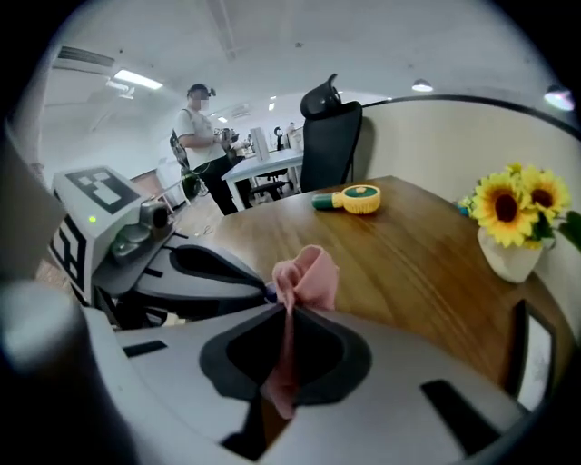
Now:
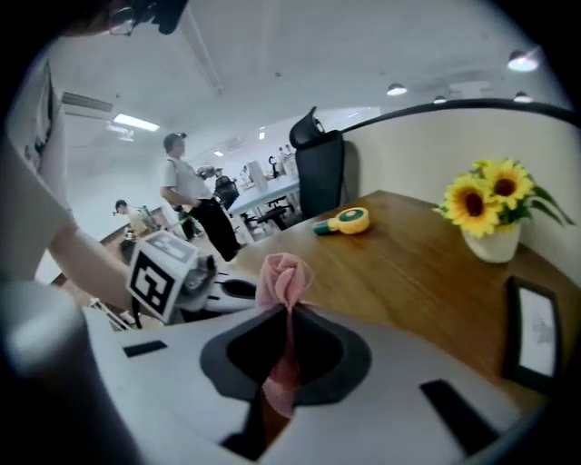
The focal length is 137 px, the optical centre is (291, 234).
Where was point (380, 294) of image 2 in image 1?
[386, 289]
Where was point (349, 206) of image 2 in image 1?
[358, 183]
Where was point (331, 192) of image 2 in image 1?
[338, 169]
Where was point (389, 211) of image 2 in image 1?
[400, 198]
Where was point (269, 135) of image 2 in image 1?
[278, 107]
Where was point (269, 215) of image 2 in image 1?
[265, 187]
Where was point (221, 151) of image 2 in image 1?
[225, 117]
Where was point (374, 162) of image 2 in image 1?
[390, 144]
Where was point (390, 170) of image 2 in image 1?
[407, 156]
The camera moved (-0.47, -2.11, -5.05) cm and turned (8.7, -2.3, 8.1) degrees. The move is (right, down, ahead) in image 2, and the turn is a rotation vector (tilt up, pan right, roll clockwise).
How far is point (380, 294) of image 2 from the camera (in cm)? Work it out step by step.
In image 1: (386, 289)
Lens distortion: too large to triangulate
Estimated depth ≈ 17.6 cm
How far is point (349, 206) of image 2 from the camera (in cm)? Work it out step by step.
In image 1: (358, 183)
Lens distortion: too large to triangulate
Estimated depth ≈ 45.7 cm
